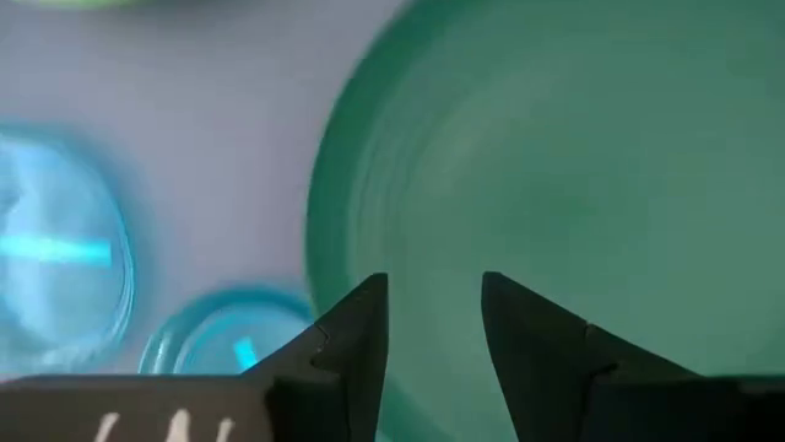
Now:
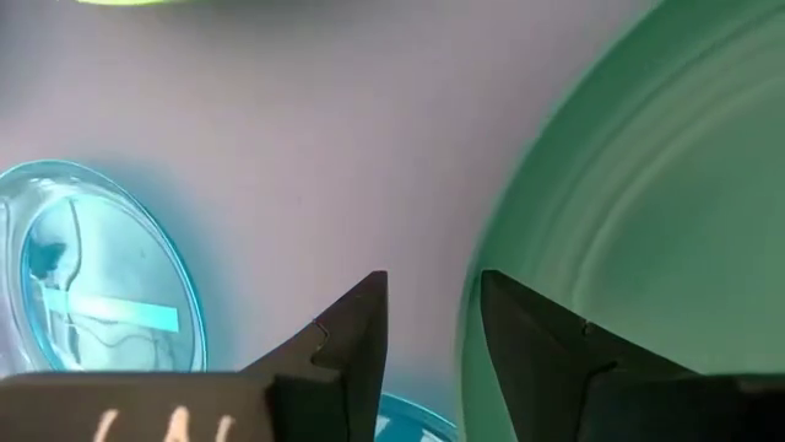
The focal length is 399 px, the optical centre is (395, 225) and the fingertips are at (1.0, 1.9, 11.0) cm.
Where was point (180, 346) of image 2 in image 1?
[111, 276]
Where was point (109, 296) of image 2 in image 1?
[53, 238]
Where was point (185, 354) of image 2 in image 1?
[116, 282]
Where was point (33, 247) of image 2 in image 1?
out of view
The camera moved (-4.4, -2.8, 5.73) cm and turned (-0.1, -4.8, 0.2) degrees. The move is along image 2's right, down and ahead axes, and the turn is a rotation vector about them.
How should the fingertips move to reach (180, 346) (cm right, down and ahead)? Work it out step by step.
Same point in image 1: (111, 276)
Lens distortion: small
Without the rotation = (111, 276) rotated by (0.1, 4.8, -0.2) degrees = (159, 273)
Parallax in y = 273 - 346 = -73 px
Pixels from centre = 273 - 225 = 48 px
Depth = (focal length * move down - pixels from centre * move ahead) / parallax = (399 * (-2.8) - 48 * 5.73) / (-73) = (-1117.2 - 275.04) / (-73) = -1392.24 / (-73) = 19.1 cm
Right of the camera: about -10.4 cm
Down from the camera: about 5.9 cm
From the fingertips = (right, down, depth) - fingertips = (-10.4, 5.9, 19.1) - (1.0, 1.9, 11.0) = (-11.4, 4.0, 8.1) cm
Between the fingers? no
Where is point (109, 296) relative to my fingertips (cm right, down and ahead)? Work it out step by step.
Same point in image 1: (53, 238)
Lens distortion: small
Without the rotation = (53, 238) rotated by (0.1, 4.8, -0.2) degrees = (107, 238)
Parallax in y = 238 - 296 = -58 px
Pixels from centre = 238 - 225 = 13 px
Depth = (focal length * move down - pixels from centre * move ahead) / parallax = (399 * (-2.8) - 13 * 5.73) / (-58) = (-1117.2 - 74.49) / (-58) = -1191.69 / (-58) = 20.5 cm
Right of the camera: about -14.9 cm
Down from the camera: about 3.7 cm
From the fingertips = (right, down, depth) - fingertips = (-14.9, 3.7, 20.5) - (1.0, 1.9, 11.0) = (-15.9, 1.8, 9.5) cm
Between the fingers? no
